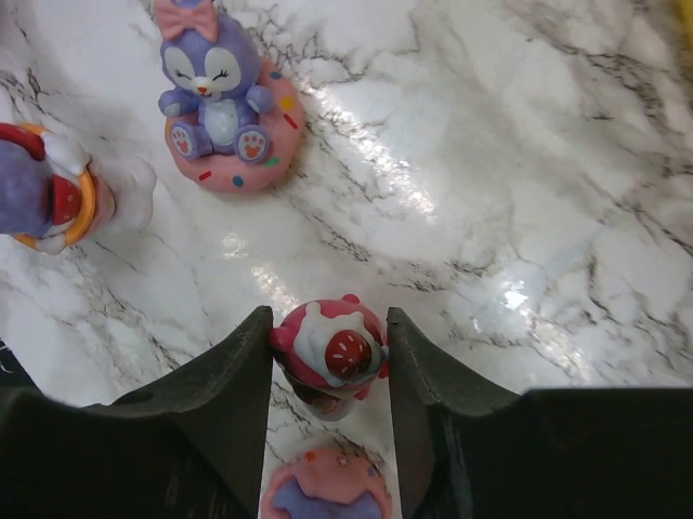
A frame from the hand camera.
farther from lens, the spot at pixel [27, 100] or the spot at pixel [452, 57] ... The spot at pixel [27, 100]
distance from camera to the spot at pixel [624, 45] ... 18 cm
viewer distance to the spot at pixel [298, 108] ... 18 cm
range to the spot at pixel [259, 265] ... 20 cm
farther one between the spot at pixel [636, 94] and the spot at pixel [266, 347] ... The spot at pixel [636, 94]
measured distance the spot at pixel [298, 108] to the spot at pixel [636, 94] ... 14 cm
